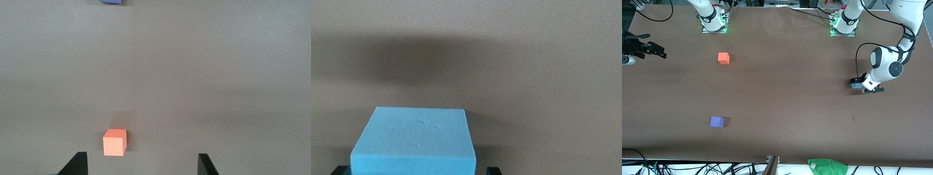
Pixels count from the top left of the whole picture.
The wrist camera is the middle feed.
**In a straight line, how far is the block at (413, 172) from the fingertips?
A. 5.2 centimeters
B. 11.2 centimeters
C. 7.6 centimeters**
A. 5.2 centimeters

